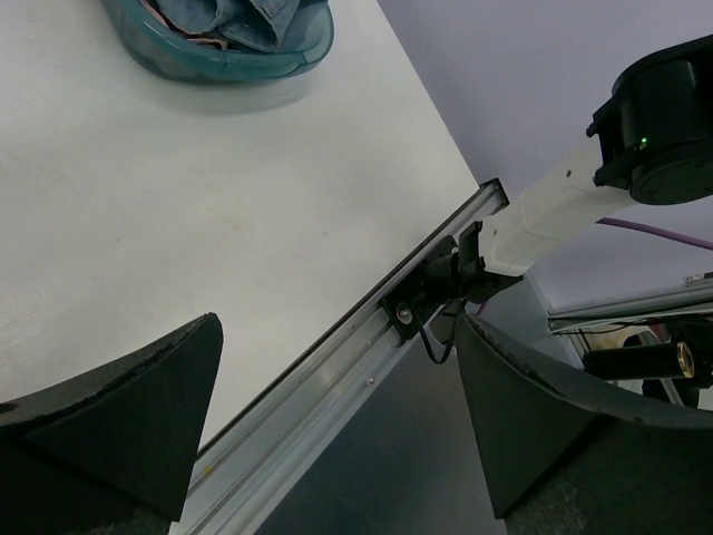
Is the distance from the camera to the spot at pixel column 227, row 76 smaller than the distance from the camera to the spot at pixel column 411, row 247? Yep.
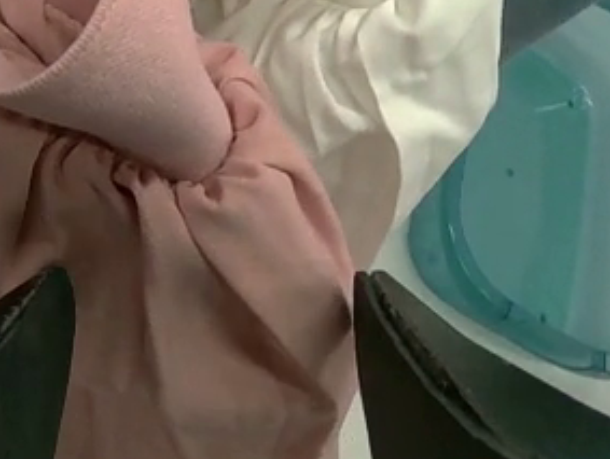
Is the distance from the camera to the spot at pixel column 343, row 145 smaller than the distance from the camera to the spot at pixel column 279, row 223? Nope.
